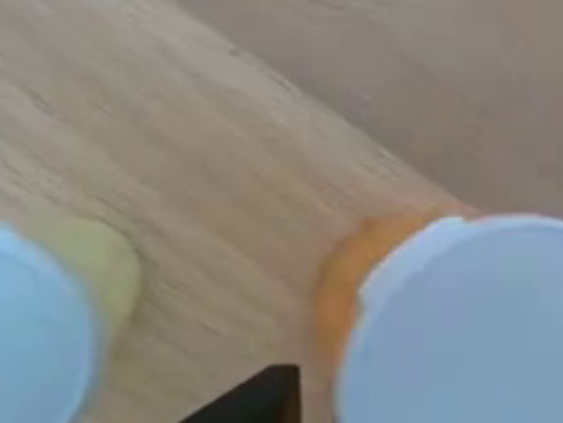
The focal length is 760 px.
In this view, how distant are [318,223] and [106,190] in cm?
4.1

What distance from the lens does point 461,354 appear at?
0.09m

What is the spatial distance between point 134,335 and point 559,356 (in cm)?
9.0

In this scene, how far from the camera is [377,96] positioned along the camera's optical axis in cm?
19.9

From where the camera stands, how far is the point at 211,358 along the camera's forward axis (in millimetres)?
155

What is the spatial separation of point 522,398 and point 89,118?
99mm

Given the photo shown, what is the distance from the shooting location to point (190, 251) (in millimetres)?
154

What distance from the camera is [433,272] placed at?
8.8cm

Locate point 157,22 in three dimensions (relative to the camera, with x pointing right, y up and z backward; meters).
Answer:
(-0.022, 0.035, -0.151)

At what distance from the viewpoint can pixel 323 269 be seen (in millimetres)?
155

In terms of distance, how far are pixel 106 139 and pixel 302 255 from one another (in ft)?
0.14

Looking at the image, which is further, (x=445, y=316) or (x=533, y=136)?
(x=533, y=136)

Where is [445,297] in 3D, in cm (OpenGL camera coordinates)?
(1.9, -1.0, -8.8)

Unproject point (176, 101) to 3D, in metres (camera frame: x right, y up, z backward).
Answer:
(-0.019, 0.021, -0.152)

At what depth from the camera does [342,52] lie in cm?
19.7

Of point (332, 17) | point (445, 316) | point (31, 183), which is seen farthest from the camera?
point (332, 17)

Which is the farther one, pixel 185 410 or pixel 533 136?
pixel 533 136

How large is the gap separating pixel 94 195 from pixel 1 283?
6.4 centimetres

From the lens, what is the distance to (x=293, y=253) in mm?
155

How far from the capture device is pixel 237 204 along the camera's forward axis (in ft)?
0.51

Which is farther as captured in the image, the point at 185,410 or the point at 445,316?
the point at 185,410

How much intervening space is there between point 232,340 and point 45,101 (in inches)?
2.21

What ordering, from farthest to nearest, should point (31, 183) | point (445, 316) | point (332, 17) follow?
point (332, 17)
point (31, 183)
point (445, 316)
